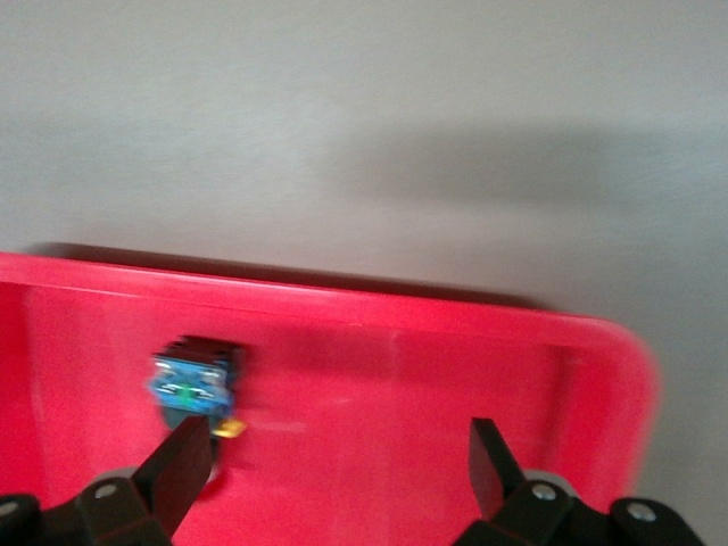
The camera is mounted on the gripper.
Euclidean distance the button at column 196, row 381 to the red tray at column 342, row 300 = 7.9cm
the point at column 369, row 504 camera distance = 24.7cm
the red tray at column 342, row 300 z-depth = 18.8cm
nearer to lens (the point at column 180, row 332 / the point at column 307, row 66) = The point at column 307, row 66
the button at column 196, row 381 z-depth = 20.2cm
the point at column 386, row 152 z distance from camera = 19.8cm
